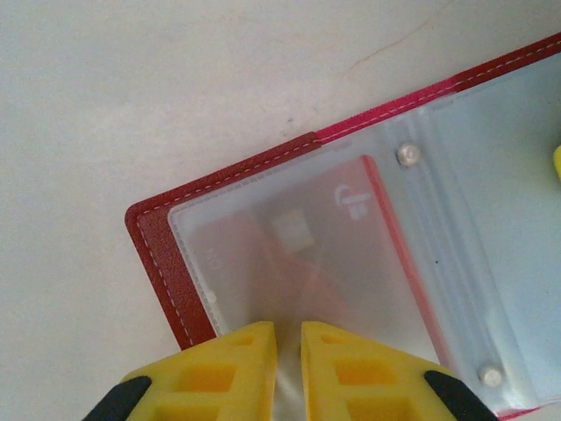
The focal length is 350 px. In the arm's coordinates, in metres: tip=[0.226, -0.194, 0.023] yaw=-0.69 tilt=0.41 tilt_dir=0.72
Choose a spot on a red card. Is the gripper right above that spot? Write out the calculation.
Red card: at (350, 255)
Going straight down, the gripper lands at: (284, 328)
Offset right in the picture ≈ 0.020 m
Offset up in the picture ≈ 0.020 m
Picture right, in the arm's axes = (cos(yaw), sin(yaw)) = (cos(-0.69), sin(-0.69)) = (0.771, -0.637)
Picture up, in the arm's axes = (-sin(yaw), cos(yaw)) = (0.637, 0.771)
Move = offset right × picture right + offset up × picture up = 0.020 × (0.771, -0.637) + 0.020 × (0.637, 0.771) = (0.028, 0.003) m
Target = tip + move = (0.226, -0.194) + (0.028, 0.003) = (0.254, -0.191) m
Length of the move = √(0.028² + 0.003²) = 0.028 m
Lined up (within 0.02 m)? 0.028 ≥ 0.02, so no
